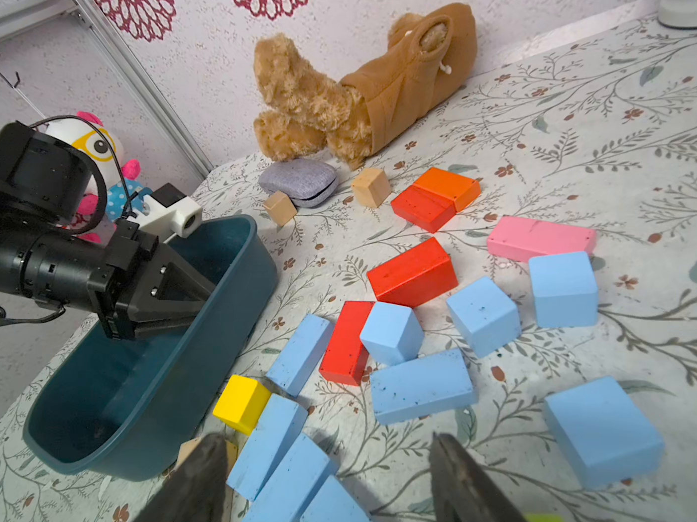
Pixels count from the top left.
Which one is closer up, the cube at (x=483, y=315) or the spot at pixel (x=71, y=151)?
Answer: cube at (x=483, y=315)
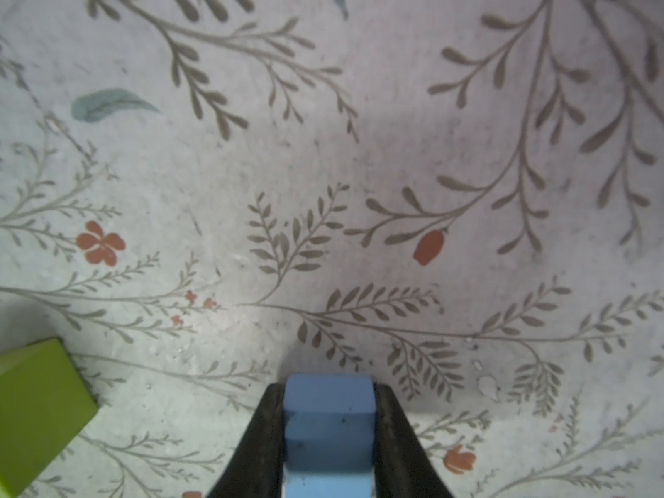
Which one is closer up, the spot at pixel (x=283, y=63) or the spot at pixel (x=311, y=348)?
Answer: spot at pixel (x=283, y=63)
